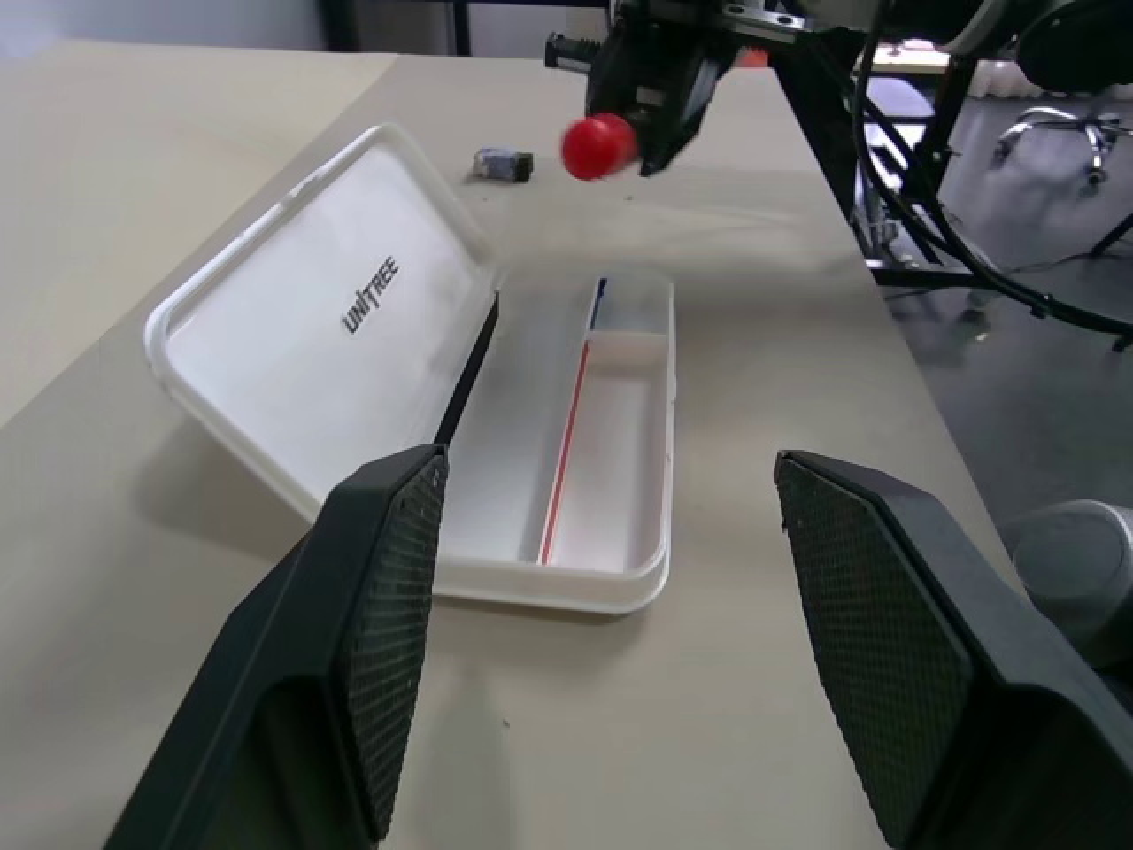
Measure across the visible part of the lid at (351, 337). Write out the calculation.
Physical size: about 9.4 cm
Edge pixels: (253, 223), (434, 434)
Apparent size = sqrt((434 - 253)^2 + (434 - 223)^2) = 278 px
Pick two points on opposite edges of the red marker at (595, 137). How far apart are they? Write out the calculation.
Physical size: about 1.9 cm
Edge pixels: (588, 117), (608, 174)
Apparent size = sqrt((608 - 588)^2 + (174 - 117)^2) = 60 px
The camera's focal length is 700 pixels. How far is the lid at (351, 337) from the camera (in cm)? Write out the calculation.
Distance from the camera = focal length * physical size / apparent size = 700 * 9.4 / 278 = 23.7 cm
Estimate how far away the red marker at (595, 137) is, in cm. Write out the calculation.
Distance from the camera = focal length * physical size / apparent size = 700 * 1.9 / 60 = 22.2 cm
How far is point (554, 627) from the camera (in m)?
0.200
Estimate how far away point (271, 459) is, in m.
0.192
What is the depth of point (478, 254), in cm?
33.5
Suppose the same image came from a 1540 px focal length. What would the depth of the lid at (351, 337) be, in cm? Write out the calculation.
Distance from the camera = focal length * physical size / apparent size = 1540 * 9.4 / 278 = 52.1 cm
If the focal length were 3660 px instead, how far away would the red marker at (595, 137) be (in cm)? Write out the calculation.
Distance from the camera = focal length * physical size / apparent size = 3660 * 1.9 / 60 = 115.9 cm
